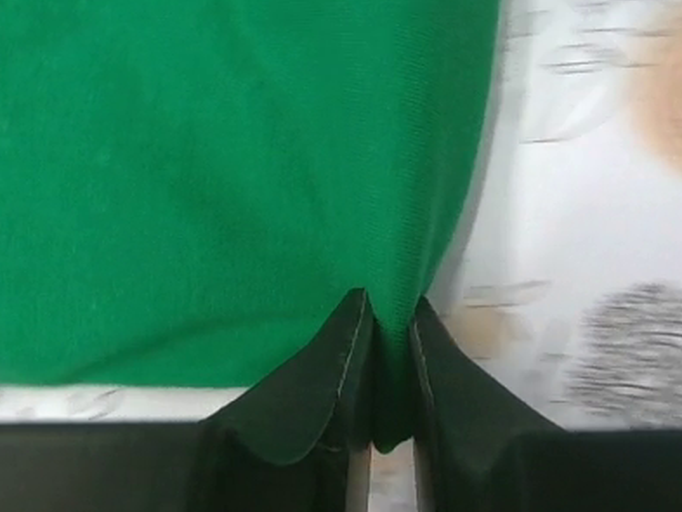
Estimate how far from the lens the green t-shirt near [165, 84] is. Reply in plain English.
In this image, the depth of the green t-shirt near [165, 84] is roughly 168mm.
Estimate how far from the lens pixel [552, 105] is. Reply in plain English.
In this image, the depth of pixel [552, 105] is roughly 149mm.
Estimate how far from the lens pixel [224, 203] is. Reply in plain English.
In this image, the depth of pixel [224, 203] is roughly 164mm.
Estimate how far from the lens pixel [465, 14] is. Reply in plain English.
In this image, the depth of pixel [465, 14] is roughly 147mm.
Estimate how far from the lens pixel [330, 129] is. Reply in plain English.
In this image, the depth of pixel [330, 129] is roughly 154mm.
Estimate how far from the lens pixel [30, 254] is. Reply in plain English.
In this image, the depth of pixel [30, 254] is roughly 179mm.
